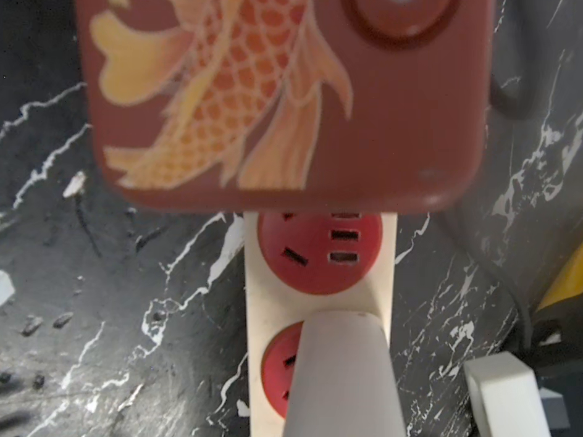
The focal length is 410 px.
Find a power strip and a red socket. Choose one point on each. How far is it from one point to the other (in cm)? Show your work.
Power strip: at (321, 275), depth: about 12.3 cm
Red socket: at (276, 379), depth: about 12.9 cm
Offset across the image: about 3.4 cm
Depth offset = 12.9 - 12.3 = 0.6 cm
Straight-line distance = sqrt(offset across the image^2 + depth offset^2) = sqrt(3.4^2 + 0.6^2) = 3.5 cm
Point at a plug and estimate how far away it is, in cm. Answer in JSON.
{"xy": [344, 417], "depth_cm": 8.1}
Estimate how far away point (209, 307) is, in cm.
16.1
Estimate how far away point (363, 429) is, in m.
0.078
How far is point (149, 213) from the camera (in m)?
0.138
